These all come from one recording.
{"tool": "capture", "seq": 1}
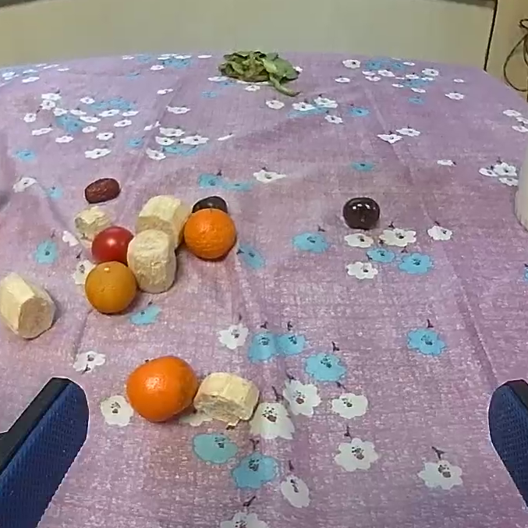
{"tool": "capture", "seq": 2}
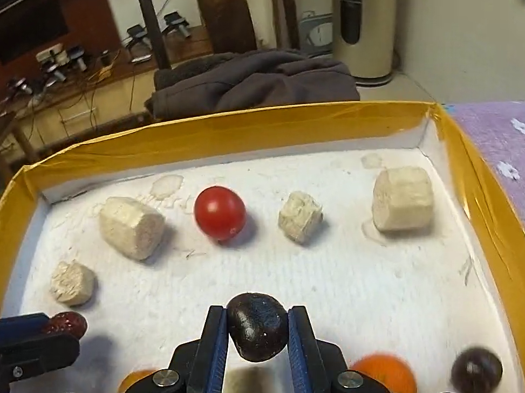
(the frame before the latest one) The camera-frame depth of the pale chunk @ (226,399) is 211 mm.
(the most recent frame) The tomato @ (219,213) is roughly 32 mm across.
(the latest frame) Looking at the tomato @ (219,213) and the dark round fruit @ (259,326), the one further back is the tomato.
